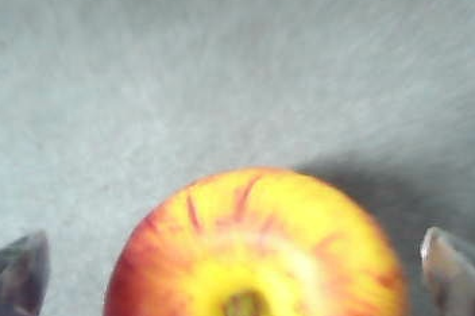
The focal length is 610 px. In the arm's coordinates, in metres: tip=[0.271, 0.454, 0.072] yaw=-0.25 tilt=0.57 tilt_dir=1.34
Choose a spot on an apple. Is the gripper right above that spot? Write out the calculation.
Apple: pixel (254, 305)
Where the gripper would land: (239, 247)
Gap right in the image ~ 0.004 m
Gap up in the image ~ -0.011 m
Image right, in the arm's axes = (cos(yaw), sin(yaw)) = (cos(-0.25), sin(-0.25)) = (0.969, -0.247)
Image up, in the arm's axes = (-sin(yaw), cos(yaw)) = (0.247, 0.969)
Move = gap right * image right + gap up * image up = 0.004 * (0.969, -0.247) + (-0.011) * (0.247, 0.969) = (0.001, -0.012) m
Target = tip + move = (0.271, 0.454) + (0.001, -0.012) = (0.272, 0.442) m
Distance to move = sqrt(0.001**2 + (-0.012)**2) = 0.012 m
Lined up (within 0.02 m)? 0.012 < 0.02, so yes
